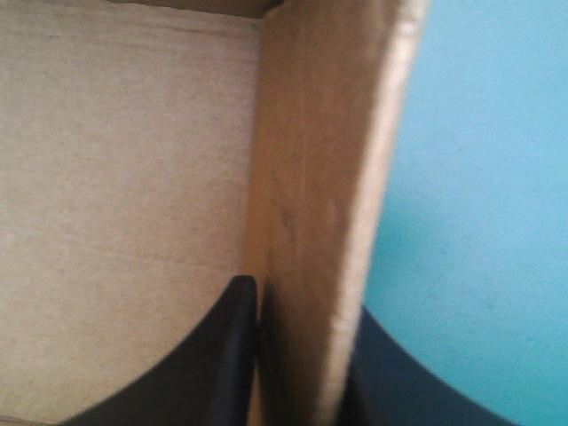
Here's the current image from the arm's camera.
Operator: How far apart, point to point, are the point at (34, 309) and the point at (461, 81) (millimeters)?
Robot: approx. 189 mm
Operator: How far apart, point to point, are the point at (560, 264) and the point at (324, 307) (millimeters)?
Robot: approx. 130 mm
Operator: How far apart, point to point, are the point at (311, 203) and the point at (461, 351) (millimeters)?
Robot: approx. 124 mm
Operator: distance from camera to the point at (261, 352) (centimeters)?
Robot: approx. 13 cm
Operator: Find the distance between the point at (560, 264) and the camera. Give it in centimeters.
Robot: approx. 16 cm
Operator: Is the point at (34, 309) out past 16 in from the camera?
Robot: nope
